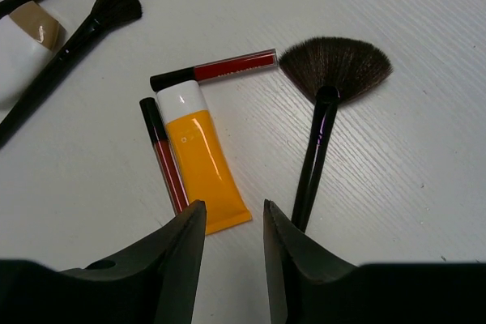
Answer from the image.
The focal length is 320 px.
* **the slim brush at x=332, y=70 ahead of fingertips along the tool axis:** 12.0 centimetres
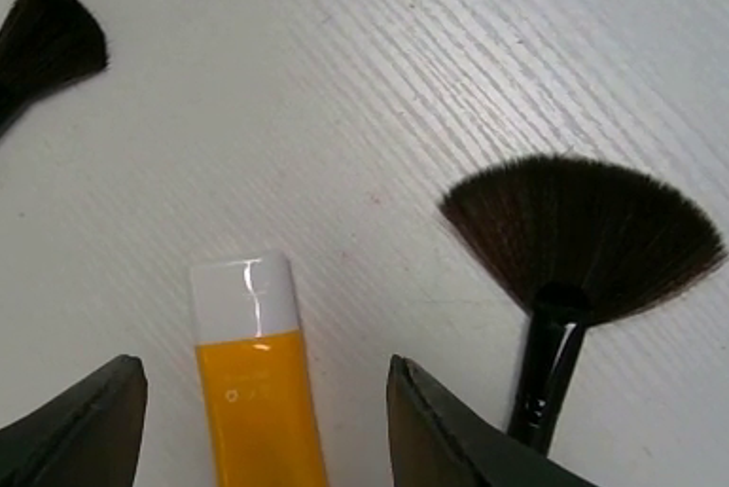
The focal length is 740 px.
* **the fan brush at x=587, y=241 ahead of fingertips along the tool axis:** 6.9 centimetres
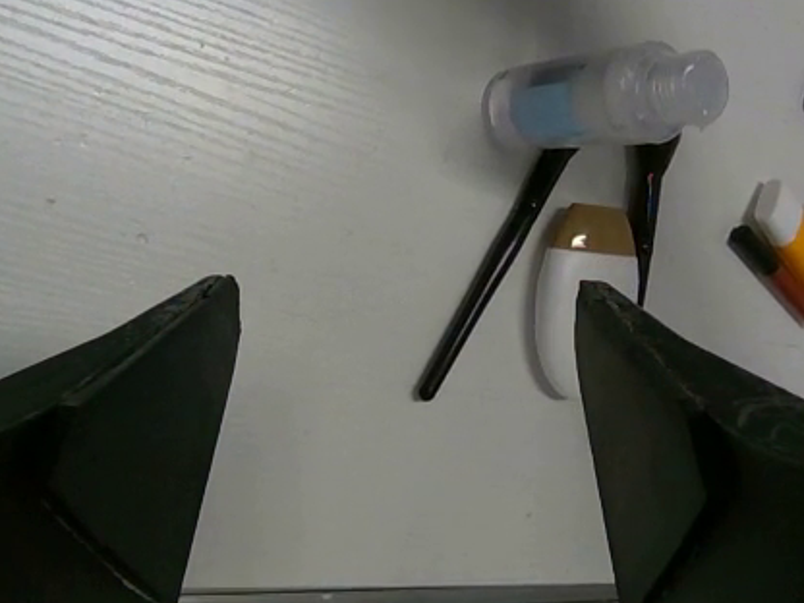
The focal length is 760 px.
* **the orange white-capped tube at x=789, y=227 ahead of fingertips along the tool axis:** 21.1 centimetres
